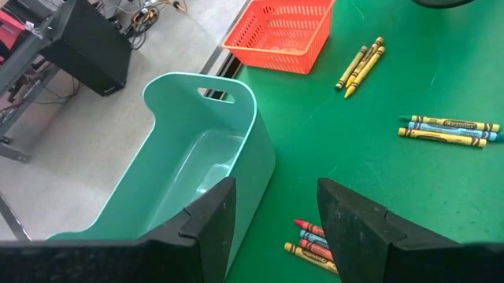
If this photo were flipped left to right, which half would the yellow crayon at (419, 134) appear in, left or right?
left
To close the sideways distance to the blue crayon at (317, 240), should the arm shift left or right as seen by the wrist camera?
right
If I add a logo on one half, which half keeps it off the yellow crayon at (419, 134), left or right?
left
